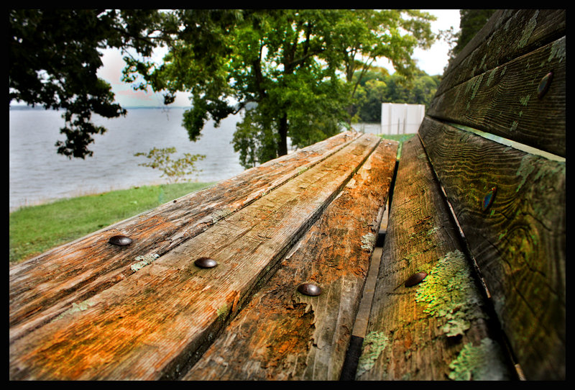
- Work out how far the weathered wooden plank at pixel (182,290) is from the camera's viewpoint. No need to be exact. Reply in plain English.
- The range from the camera to the weathered wooden plank at pixel (182,290) is 18 inches.
- Quick check: how far is the weathered wooden plank at pixel (182,290) from the surface at (37,327)? No need to be exact. Reply in plain English.
- The weathered wooden plank at pixel (182,290) and the surface at (37,327) are 6 inches apart.
- How far off is the surface at (335,322) from whoever took this picture? No need to be exact. Reply in plain English.
- The image puts the surface at (335,322) at a depth of 17 inches.
- Tell me the distance between the camera and the surface at (161,312). No need to be exact. Reply in plain English.
- From the viewpoint of this photo, the surface at (161,312) is 17 inches away.
- Let me know the depth of the surface at (82,314). No need to be exact. Reply in plain English.
- From the viewpoint of this photo, the surface at (82,314) is 17 inches away.
- How far away does the surface at (37,327) sit from the point where this was shot? No need to be exact. Reply in plain English.
- The camera depth at the surface at (37,327) is 16 inches.
